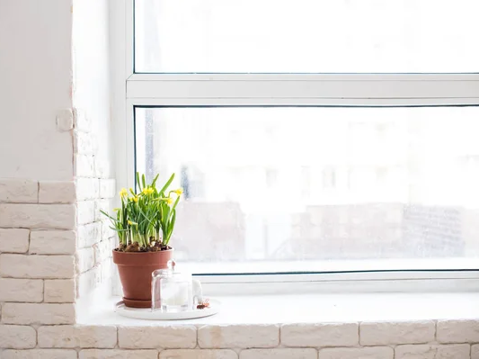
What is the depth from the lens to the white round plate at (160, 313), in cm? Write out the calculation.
Edge pixels: (115, 311), (220, 308)
Physical size parallel to the image plane ≈ 29.4 cm
Size in pixels = √((220 - 115)² + (311 - 308)²) = 105 px
Focal length ≈ 640 px
Depth = focal length × physical size / size in pixels = 640 × 29.4 / 105 = 179.2 cm
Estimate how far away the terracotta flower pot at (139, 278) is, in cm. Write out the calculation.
Edge pixels: (113, 257), (172, 257)
Physical size parallel to the image plane ≈ 17.3 cm
Size in pixels = 172 - 113 = 59 px
Depth = focal length × physical size / size in pixels = 640 × 17.3 / 59 = 187.7 cm
